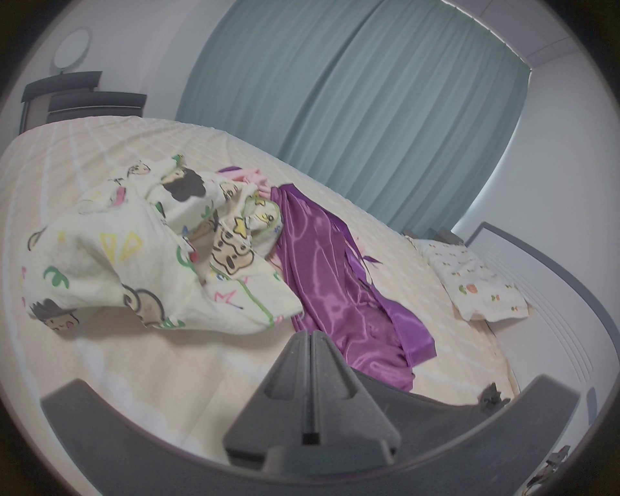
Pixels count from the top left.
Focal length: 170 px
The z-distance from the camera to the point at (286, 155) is 51.7 in.
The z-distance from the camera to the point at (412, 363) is 5.9 in.
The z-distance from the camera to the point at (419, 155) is 41.7 in.
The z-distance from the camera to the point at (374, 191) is 50.2 in.
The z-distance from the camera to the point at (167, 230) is 3.2 in.
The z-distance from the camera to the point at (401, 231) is 54.0 in.
